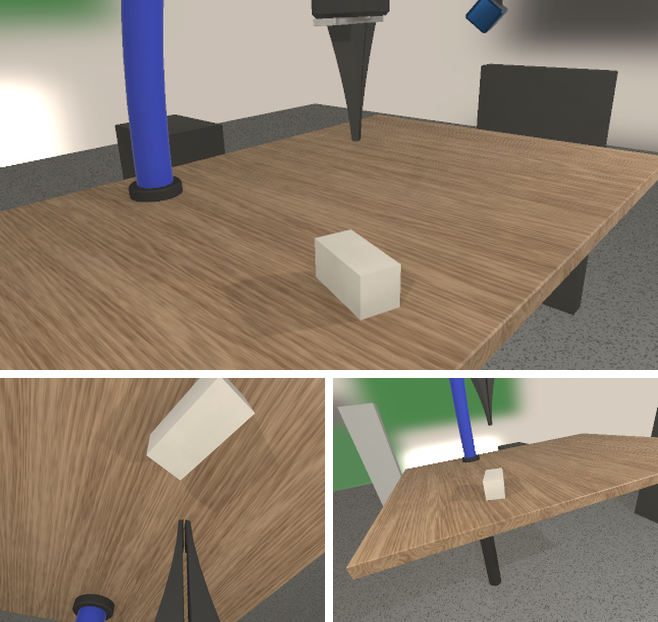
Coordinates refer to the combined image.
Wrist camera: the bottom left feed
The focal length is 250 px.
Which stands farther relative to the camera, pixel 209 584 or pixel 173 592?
pixel 209 584

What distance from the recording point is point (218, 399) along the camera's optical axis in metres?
0.223

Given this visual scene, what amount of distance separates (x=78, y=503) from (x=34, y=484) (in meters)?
0.064

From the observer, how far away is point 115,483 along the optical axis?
35.2cm

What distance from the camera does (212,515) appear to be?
38.3 centimetres

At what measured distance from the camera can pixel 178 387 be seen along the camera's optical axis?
0.266 m

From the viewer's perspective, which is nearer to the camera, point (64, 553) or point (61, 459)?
point (61, 459)

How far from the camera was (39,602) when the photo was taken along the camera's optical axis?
1.899 feet

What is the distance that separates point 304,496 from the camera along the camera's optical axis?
35.3cm

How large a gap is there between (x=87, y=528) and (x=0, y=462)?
15.2cm

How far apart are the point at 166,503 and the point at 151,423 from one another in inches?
4.93

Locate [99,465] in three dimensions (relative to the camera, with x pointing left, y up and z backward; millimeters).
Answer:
(83, 46, -334)

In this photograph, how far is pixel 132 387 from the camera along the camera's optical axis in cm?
26.9

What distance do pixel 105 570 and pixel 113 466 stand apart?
0.243 meters

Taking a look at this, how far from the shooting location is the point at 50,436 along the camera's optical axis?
31.1cm

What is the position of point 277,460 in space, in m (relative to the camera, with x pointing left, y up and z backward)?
(-0.148, 0.050, -0.317)

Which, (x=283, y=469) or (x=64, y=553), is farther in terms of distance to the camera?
(x=64, y=553)

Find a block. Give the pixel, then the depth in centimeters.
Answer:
(198, 425), 24.0 centimeters
